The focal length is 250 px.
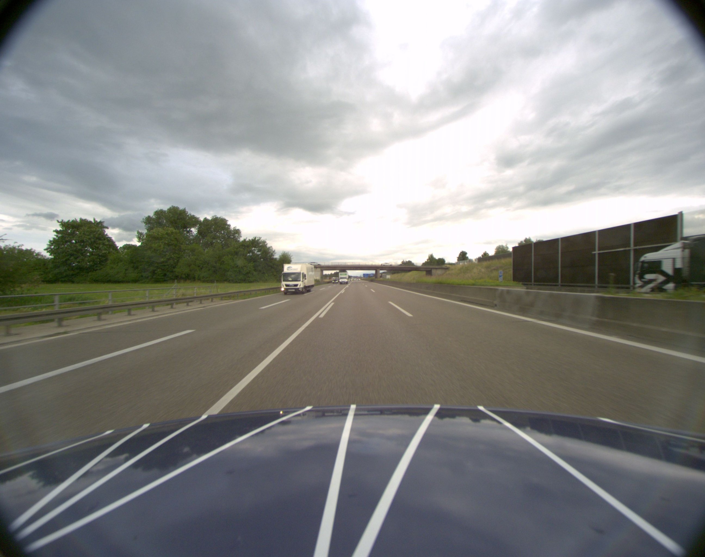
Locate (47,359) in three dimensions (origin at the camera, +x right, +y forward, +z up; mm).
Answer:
(-7136, 5761, -1820)

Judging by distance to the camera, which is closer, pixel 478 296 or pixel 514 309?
pixel 514 309

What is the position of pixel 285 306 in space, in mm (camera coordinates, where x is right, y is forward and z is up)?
(-4299, 15504, -1600)

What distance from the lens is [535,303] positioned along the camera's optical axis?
8.95 m

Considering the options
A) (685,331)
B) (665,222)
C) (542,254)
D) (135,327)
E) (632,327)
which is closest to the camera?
(685,331)

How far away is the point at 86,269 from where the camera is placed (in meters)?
68.6

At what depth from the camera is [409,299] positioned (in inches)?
706

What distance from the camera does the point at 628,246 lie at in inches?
977

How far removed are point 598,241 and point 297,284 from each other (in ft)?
111

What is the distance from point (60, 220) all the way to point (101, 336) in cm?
9164

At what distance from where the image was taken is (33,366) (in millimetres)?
5292

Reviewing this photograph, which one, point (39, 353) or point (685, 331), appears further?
point (39, 353)

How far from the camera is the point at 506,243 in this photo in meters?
69.1

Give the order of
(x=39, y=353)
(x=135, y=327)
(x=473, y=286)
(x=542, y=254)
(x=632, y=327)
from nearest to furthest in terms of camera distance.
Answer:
(x=632, y=327) → (x=39, y=353) → (x=135, y=327) → (x=473, y=286) → (x=542, y=254)

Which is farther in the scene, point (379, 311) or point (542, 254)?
point (542, 254)

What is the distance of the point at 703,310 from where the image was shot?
16.7ft

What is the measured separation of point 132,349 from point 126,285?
75.0m

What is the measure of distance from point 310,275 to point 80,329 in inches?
859

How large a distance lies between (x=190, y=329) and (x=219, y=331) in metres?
1.35

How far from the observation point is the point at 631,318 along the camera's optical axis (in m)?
5.80

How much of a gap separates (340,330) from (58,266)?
3828 inches

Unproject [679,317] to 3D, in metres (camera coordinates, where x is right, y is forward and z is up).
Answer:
(6.53, 4.97, -0.73)

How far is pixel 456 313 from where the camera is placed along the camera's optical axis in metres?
10.9
